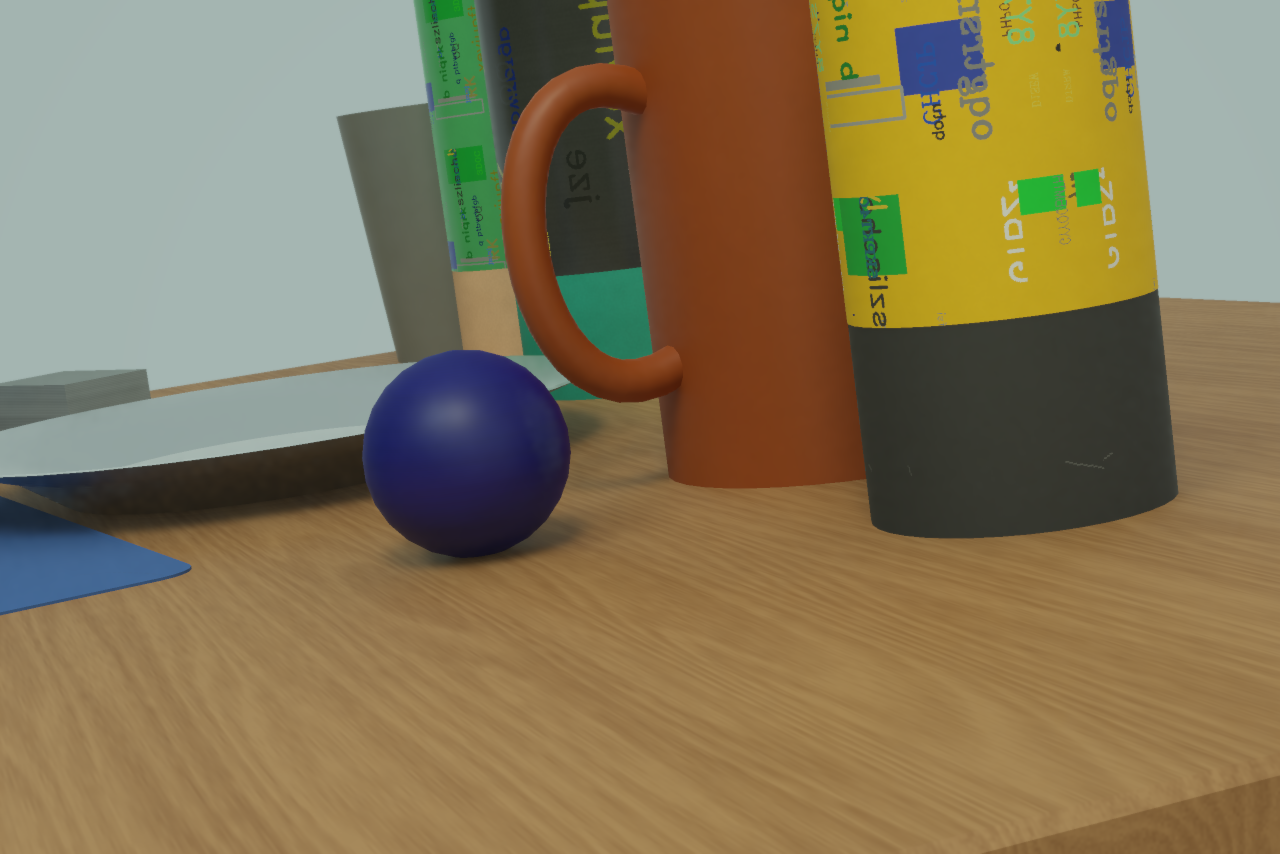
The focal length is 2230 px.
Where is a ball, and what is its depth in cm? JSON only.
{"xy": [466, 453], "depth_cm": 43.7}
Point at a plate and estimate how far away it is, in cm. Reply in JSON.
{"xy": [207, 435], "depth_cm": 68.2}
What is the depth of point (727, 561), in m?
0.421
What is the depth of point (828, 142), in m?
0.426
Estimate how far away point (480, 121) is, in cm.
78.5
